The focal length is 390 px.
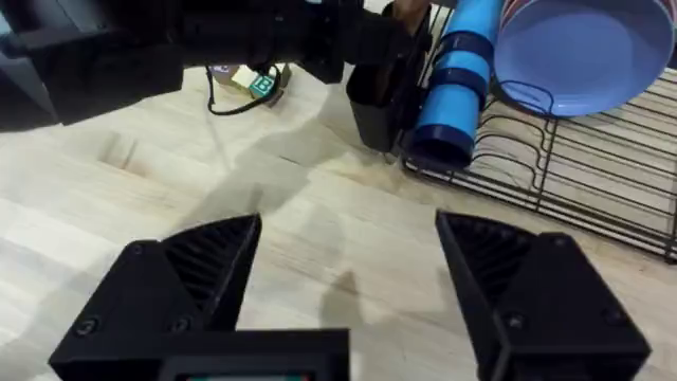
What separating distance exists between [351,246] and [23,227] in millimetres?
435

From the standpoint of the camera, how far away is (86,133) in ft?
1.81

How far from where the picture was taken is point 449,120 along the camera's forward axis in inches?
17.12

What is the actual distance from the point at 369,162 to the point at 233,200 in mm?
189

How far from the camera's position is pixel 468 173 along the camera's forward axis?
51.0 cm

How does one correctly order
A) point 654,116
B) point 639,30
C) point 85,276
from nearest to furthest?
point 639,30
point 85,276
point 654,116

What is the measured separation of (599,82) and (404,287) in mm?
346

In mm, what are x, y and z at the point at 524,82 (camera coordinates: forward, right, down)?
(503, 235, -134)

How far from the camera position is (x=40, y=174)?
53.5 centimetres

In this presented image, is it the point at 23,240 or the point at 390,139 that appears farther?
the point at 23,240

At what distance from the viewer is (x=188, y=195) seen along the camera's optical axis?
0.52 meters

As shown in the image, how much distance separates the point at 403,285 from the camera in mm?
470

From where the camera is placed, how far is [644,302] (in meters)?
0.46

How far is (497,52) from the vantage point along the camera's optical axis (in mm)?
483

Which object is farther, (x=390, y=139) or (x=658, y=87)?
(x=658, y=87)

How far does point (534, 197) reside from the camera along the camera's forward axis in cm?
49.8

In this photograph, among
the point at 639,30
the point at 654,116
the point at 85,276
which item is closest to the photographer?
the point at 639,30

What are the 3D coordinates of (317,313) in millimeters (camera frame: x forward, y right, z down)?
(463, -30, 154)

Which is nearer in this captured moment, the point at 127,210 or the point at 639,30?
the point at 639,30

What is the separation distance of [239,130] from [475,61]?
0.32m

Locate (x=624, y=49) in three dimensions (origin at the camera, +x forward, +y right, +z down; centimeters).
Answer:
(43.6, 31.8, -15.4)

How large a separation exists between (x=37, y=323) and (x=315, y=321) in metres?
0.34

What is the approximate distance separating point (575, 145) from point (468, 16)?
22.5cm
